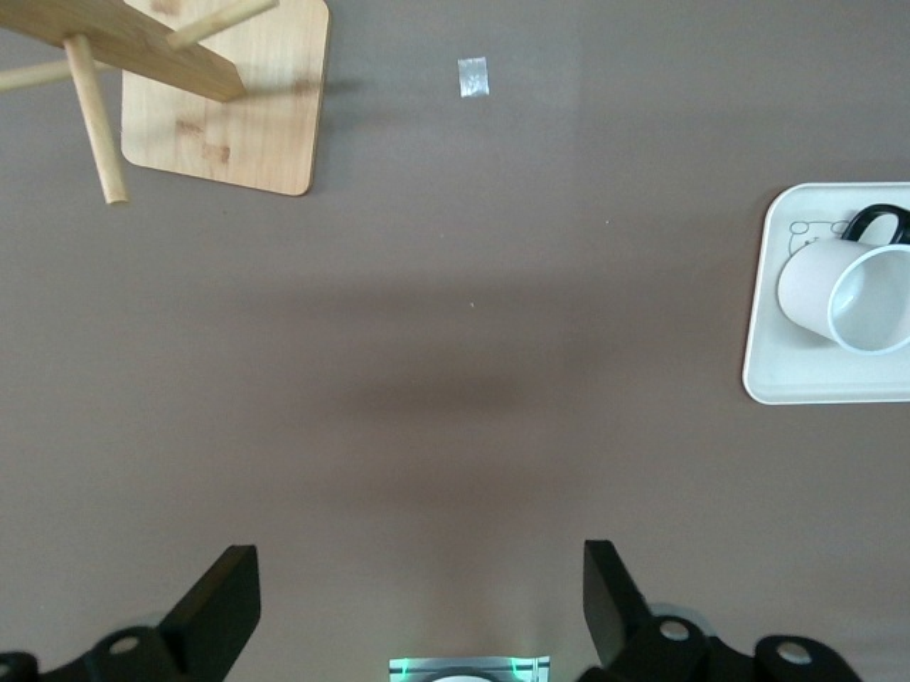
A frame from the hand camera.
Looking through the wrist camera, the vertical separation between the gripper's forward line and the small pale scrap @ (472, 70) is 27.0 cm up.
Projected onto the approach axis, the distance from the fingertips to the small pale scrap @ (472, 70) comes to 32.6 cm.
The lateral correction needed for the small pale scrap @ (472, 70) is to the right.
